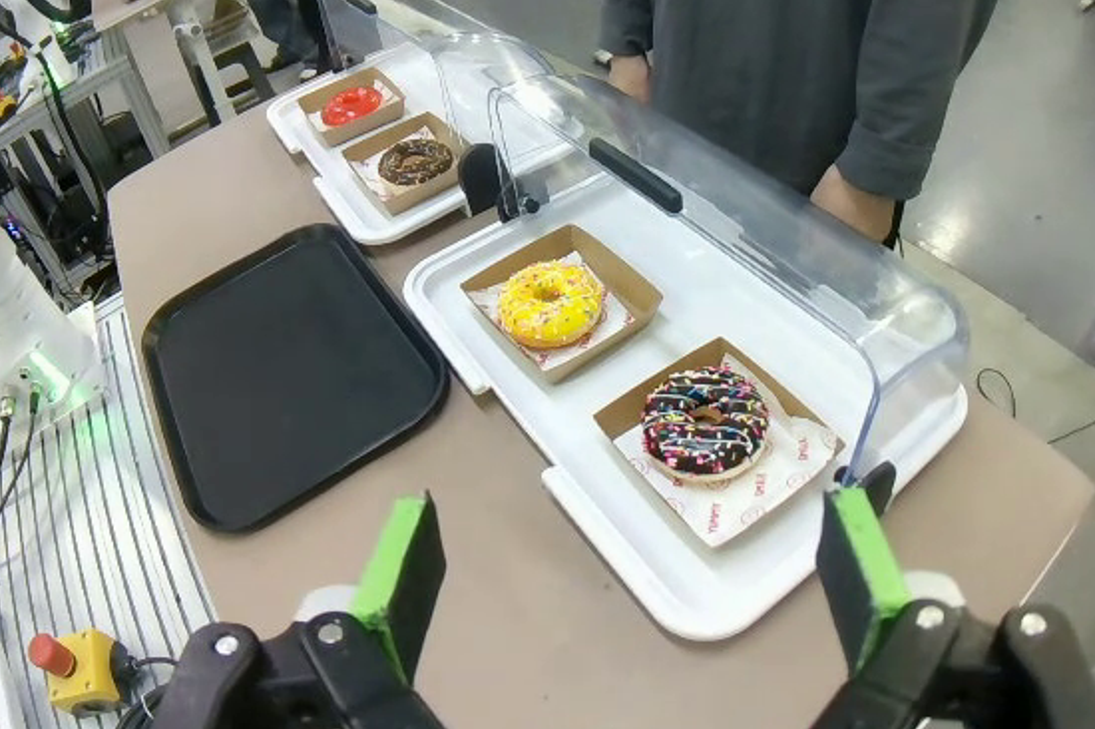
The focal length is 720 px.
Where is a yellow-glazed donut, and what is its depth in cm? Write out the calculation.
Position in the image: (550, 301)
Endpoints: (498, 304), (602, 304)
Apparent size = 602 - 498 = 104 px
Real size ≈ 9.0 cm
Distance = focal length · real size / apparent size = 720 · 9.0 / 104 = 62.3 cm
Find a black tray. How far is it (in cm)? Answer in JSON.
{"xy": [293, 369], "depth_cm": 63.7}
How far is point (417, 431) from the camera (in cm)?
57.4
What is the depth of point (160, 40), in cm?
334.9
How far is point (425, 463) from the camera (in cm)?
55.2
